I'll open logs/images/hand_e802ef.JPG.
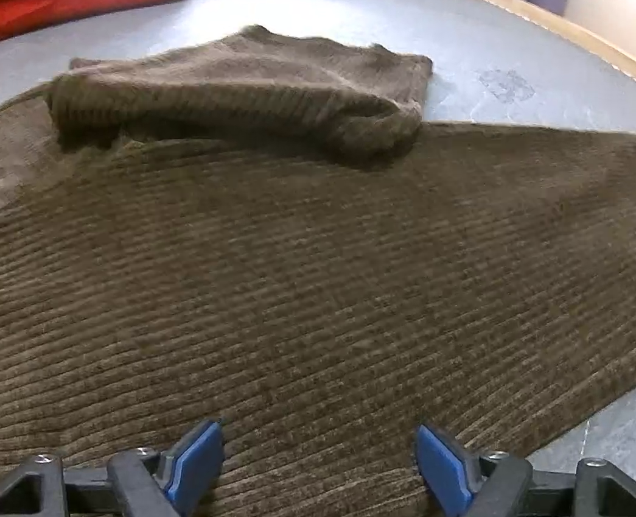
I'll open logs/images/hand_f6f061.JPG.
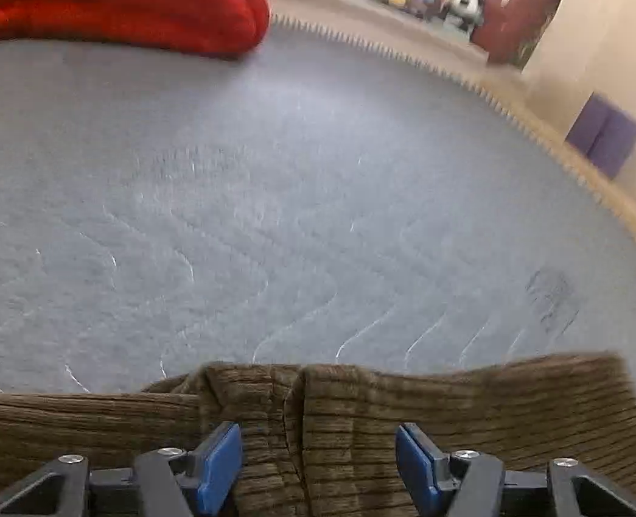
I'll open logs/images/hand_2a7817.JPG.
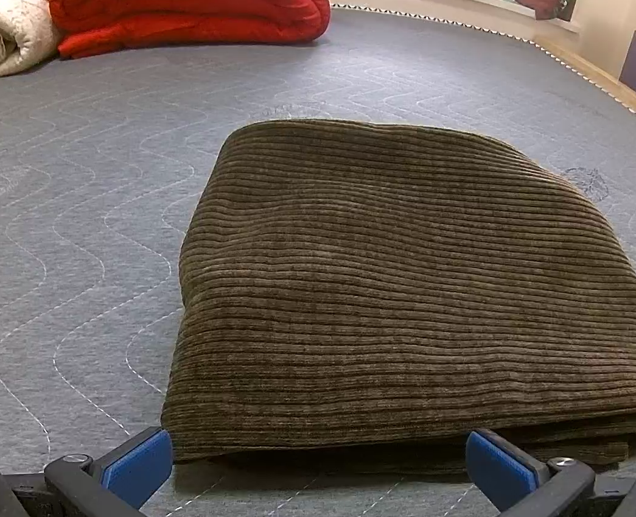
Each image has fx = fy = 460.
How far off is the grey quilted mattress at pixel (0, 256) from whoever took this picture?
0.321 meters
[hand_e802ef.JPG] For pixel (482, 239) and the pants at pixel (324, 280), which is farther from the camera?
pixel (482, 239)
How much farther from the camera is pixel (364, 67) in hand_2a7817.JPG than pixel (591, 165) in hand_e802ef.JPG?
0.440 meters
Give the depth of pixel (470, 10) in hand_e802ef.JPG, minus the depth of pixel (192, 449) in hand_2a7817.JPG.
0.728 meters
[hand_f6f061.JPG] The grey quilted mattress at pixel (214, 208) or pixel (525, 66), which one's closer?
the grey quilted mattress at pixel (214, 208)
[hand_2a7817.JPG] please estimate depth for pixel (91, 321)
0.277 meters
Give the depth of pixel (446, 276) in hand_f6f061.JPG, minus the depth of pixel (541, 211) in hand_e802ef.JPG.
0.160 meters
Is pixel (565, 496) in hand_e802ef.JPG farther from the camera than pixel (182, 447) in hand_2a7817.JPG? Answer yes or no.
no
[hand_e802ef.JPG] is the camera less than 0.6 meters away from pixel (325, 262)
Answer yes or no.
yes
